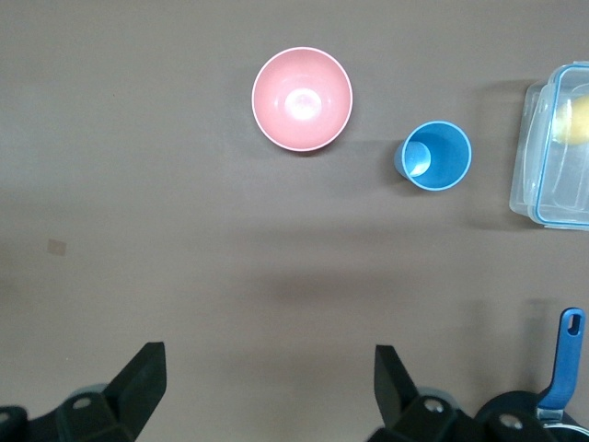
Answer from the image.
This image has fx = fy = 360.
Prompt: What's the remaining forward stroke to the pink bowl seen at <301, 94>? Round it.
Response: roughly 38 centimeters

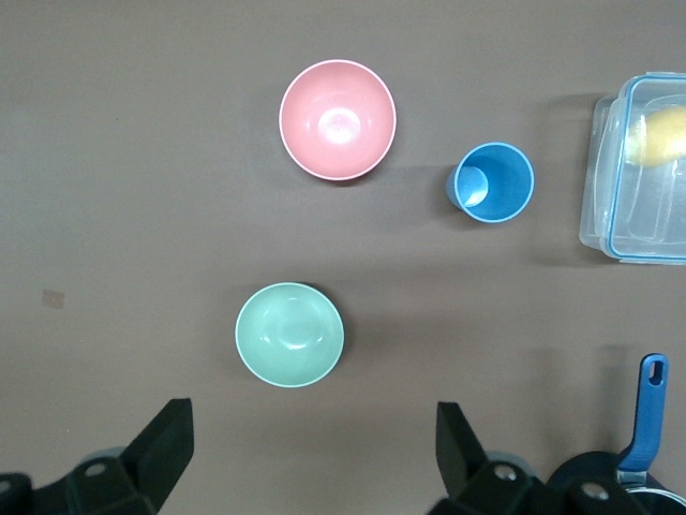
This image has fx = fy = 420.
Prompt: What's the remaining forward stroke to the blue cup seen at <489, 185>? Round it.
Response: roughly 38 centimeters

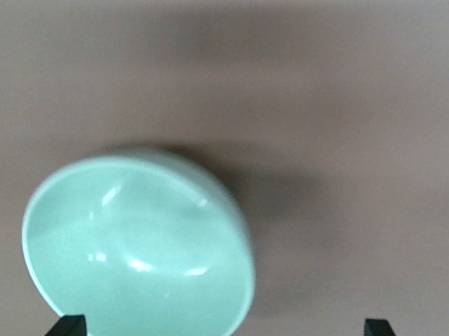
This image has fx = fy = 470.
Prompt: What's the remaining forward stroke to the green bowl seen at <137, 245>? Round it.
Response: roughly 14 centimeters

